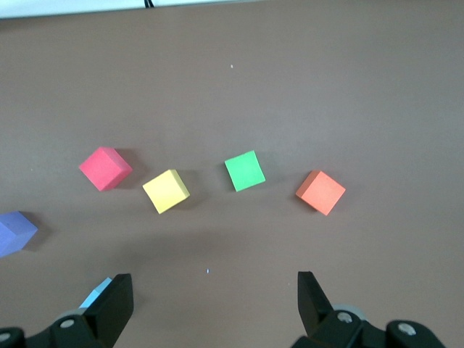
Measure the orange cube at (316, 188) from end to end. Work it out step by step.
True span ≈ 7.2 cm
Opposite edges: (304, 180), (336, 203)
Span in pixels = √((336 − 304)² + (203 − 180)²) = 39 px
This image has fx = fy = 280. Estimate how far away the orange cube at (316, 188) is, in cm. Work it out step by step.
Distance = focal length × true span / span in pixels = 280 × 7.2 / 39 = 51.7 cm
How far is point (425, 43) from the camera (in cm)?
56.2
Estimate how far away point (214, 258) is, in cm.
58.9
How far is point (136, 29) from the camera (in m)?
0.576
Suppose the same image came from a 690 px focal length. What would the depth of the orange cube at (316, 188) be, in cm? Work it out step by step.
Distance = focal length × true span / span in pixels = 690 × 7.2 / 39 = 127.4 cm
